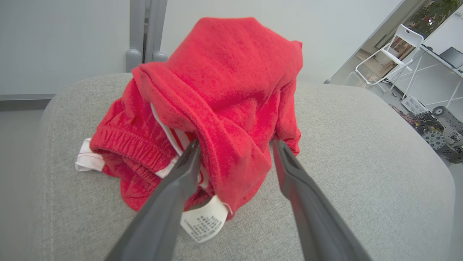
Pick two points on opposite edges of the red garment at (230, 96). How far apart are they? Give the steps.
True size: about 19.2 cm
Endpoints: (124, 200), (288, 40)
Size in the image = sqrt((288 - 124)^2 + (200 - 40)^2) = 229 px
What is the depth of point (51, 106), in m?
0.221
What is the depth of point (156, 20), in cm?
45.0
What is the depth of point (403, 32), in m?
2.017
